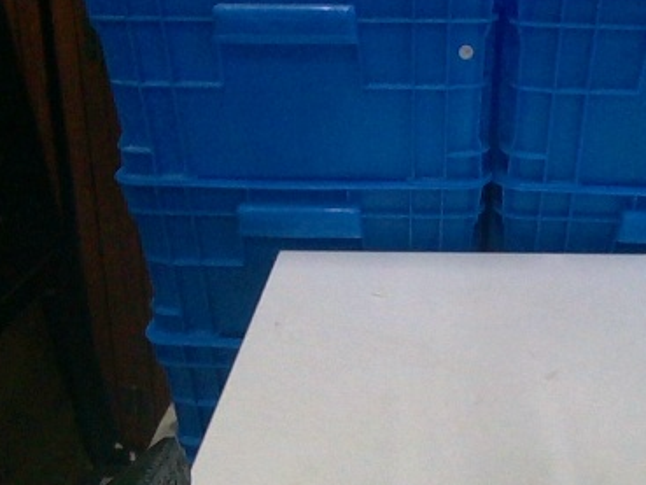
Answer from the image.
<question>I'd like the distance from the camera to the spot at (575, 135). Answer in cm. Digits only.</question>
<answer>55.3</answer>
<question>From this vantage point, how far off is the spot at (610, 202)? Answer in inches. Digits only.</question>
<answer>22.4</answer>
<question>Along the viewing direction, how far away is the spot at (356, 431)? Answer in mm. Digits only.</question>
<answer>400</answer>
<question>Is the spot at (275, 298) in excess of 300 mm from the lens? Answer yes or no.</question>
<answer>yes</answer>
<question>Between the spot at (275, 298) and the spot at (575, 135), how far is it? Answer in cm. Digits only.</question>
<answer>26.8</answer>
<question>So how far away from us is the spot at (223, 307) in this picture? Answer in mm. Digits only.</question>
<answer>655</answer>
